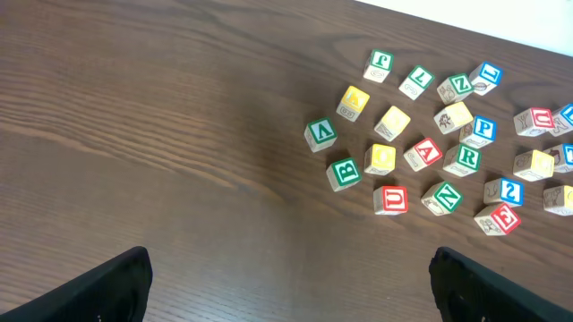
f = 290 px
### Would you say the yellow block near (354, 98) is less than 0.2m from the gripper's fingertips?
No.

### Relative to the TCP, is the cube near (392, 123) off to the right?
Yes.

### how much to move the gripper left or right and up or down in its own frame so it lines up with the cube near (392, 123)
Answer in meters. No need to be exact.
The in-plane displacement from the gripper axis to the cube near (392, 123) amounts to 0.13m to the right and 0.05m down.

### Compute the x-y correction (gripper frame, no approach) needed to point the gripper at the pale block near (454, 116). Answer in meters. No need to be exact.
Move the gripper 0.22m to the right and 0.04m down.

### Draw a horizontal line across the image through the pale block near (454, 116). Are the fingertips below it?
Yes.

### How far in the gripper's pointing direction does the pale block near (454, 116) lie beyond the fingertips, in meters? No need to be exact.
Roughly 0.31m.

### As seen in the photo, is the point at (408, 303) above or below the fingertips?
The point at (408, 303) appears below the fingertips in the photo.

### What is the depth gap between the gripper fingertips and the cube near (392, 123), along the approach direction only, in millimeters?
About 290mm along the axis.

